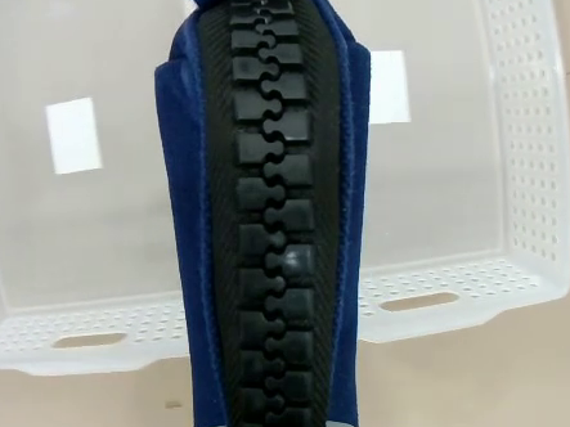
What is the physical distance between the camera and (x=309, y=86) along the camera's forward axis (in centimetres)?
8.0

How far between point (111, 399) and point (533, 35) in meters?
0.410

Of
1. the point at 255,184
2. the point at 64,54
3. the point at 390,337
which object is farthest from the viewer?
the point at 64,54

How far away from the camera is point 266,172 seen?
7.7cm

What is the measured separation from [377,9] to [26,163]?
0.273m

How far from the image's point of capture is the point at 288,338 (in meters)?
0.080

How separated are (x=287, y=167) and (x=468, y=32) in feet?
0.977

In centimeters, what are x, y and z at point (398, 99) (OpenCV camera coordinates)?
(7.9, -8.0, 31.4)

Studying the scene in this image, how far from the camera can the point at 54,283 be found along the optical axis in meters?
0.316

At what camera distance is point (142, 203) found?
31.2cm

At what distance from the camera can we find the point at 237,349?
3.18 inches

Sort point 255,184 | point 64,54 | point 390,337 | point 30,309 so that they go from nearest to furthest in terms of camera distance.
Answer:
1. point 255,184
2. point 390,337
3. point 64,54
4. point 30,309

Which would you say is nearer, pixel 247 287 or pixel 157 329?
pixel 247 287

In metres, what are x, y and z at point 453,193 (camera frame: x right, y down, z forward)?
(0.123, -0.016, 0.327)

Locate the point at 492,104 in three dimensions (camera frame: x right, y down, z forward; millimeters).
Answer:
(155, -82, 319)

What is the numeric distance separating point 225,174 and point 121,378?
31.3 centimetres

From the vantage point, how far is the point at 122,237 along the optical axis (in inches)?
12.38

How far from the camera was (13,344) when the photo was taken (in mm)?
271

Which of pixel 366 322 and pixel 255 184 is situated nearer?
pixel 255 184

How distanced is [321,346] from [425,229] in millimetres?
266

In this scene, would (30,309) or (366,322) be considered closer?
(366,322)

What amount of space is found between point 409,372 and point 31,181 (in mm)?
326

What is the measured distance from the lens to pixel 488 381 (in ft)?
1.180
